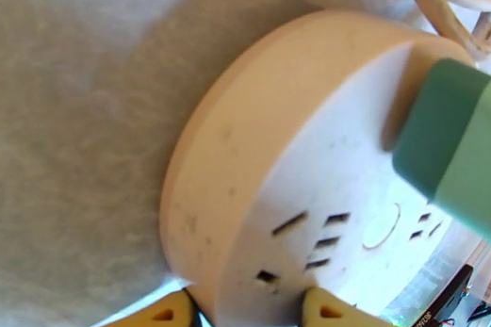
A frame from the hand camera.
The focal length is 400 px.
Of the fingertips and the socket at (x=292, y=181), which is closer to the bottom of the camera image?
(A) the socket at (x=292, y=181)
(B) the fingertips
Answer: B
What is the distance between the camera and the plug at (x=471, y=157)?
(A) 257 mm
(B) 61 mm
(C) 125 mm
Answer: B
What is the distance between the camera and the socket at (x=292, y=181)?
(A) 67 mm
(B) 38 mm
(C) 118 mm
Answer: A
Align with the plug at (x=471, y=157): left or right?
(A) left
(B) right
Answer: B
